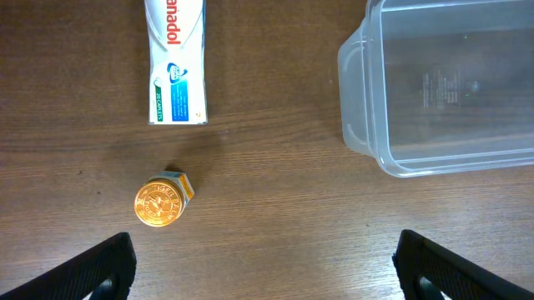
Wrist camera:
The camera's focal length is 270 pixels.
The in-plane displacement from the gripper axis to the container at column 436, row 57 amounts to 17.9 cm to the right and 3.5 cm up.
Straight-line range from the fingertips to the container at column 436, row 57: 29.3 cm.
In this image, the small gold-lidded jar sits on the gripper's left.
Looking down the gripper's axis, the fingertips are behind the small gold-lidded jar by 11.1 cm.
